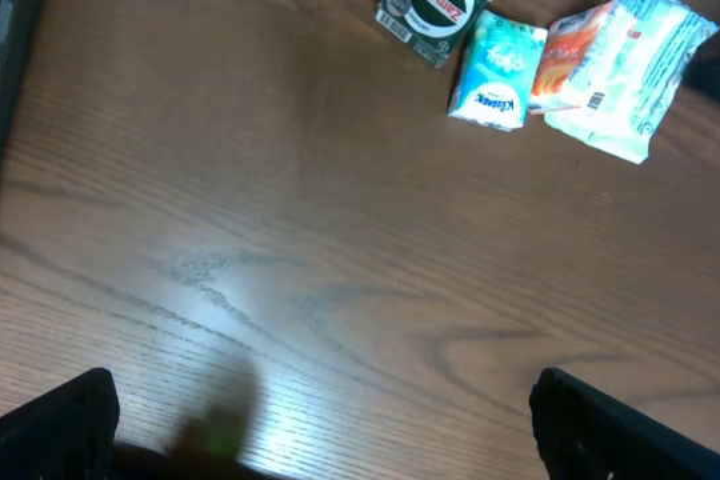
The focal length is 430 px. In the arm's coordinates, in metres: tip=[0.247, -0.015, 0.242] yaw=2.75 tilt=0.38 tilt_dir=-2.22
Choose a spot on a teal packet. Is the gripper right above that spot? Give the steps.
Teal packet: at (502, 59)
Spot straight below the gripper: (285, 253)
Gap right in the picture ≈ 0.155 m
Gap up in the picture ≈ 0.148 m
Picture right, in the arm's axes = (cos(yaw), sin(yaw)) = (cos(2.75), sin(2.75)) = (-0.924, 0.382)
Picture up, in the arm's axes = (-sin(yaw), cos(yaw)) = (-0.382, -0.924)
Move = gap right × picture right + gap up × picture up = 0.155 × (-0.924, 0.382) + 0.148 × (-0.382, -0.924) = (-0.200, -0.078) m
Goal = tip + move = (0.247, -0.015) + (-0.200, -0.078) = (0.047, -0.093) m
Distance to move = √((-0.200)² + (-0.078)²) = 0.215 m
Lined up (within 0.02 m)? 0.215 ≥ 0.02, so no
